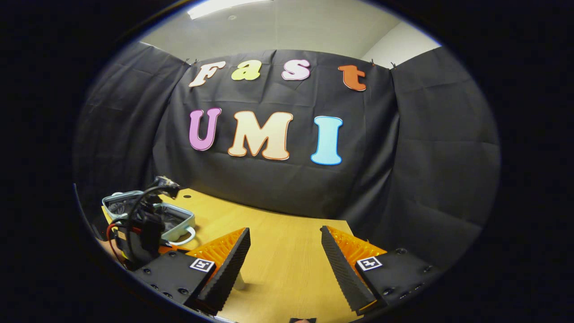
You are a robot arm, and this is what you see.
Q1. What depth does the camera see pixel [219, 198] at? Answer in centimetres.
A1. Somewhere near 86.9 cm.

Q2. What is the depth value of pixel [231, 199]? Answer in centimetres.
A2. Close to 86.6 cm.

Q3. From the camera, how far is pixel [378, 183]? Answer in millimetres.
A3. Pixel [378, 183] sits about 770 mm away.

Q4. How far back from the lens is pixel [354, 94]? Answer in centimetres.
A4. About 76.2 cm from the camera.

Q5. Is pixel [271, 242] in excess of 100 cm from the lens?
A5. No.

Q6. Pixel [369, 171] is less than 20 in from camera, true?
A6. No.

